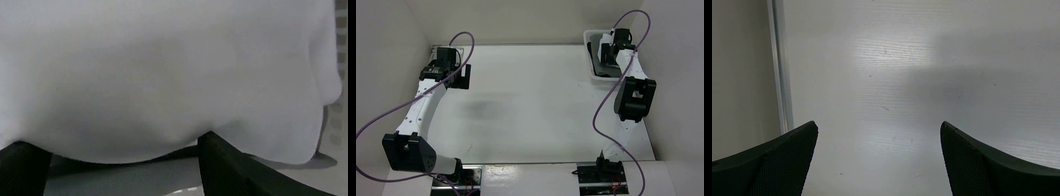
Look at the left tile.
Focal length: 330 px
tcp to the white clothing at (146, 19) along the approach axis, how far 1.7 centimeters
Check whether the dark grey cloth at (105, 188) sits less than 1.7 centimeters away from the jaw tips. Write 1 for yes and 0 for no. 0
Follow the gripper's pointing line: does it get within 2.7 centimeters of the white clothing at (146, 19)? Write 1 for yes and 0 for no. 0
